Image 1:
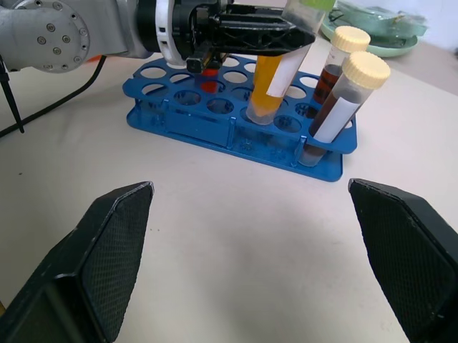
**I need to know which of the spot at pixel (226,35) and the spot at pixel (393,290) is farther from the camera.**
The spot at pixel (226,35).

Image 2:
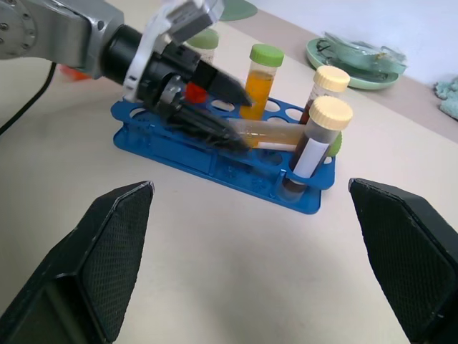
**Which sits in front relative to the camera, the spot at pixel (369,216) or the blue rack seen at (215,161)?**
The spot at pixel (369,216).

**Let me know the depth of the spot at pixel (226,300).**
0.225 m.

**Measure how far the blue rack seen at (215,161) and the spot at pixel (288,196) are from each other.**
0.084 m.

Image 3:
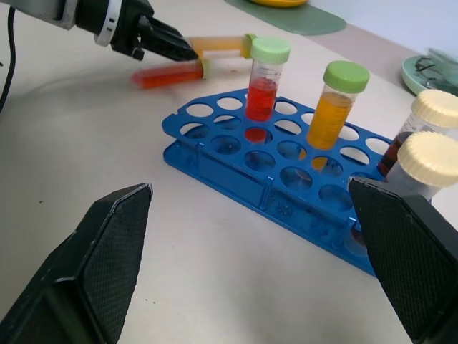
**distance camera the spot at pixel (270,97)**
0.271 m.

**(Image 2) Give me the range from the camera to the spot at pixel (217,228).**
0.270 m.

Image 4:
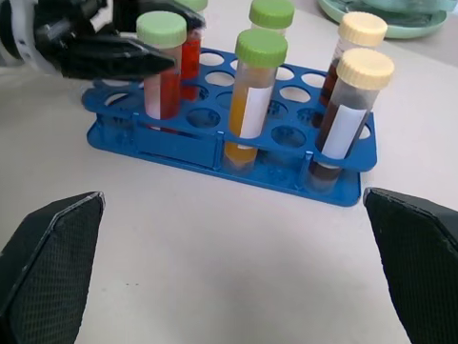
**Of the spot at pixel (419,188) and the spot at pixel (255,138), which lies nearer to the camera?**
The spot at pixel (255,138).

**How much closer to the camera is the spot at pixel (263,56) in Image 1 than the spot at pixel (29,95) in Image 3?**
0.130 m.

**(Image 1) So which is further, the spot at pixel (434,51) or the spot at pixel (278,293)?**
The spot at pixel (434,51).

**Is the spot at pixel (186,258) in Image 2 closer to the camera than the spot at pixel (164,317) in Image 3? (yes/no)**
No.

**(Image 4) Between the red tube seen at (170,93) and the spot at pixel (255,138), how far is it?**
0.073 m.

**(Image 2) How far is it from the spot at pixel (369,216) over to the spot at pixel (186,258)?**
0.184 m.

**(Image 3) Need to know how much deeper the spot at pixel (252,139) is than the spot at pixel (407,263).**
0.218 m.

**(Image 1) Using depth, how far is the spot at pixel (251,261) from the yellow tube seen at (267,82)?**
0.147 m.

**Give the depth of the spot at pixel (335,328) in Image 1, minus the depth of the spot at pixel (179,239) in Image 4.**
-0.072 m.

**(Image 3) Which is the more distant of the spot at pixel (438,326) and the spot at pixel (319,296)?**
The spot at pixel (319,296).

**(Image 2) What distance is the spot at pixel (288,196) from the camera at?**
0.298 m.

